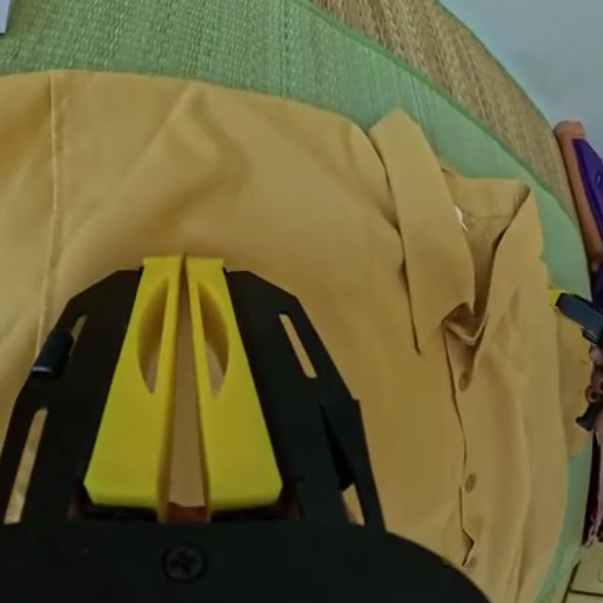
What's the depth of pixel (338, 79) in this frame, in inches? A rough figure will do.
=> 14 inches
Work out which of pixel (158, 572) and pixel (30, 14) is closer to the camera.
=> pixel (158, 572)
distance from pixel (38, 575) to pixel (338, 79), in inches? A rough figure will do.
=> 17 inches
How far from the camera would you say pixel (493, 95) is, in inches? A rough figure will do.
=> 26 inches
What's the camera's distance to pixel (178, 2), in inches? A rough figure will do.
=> 10 inches
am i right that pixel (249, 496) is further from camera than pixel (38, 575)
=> yes
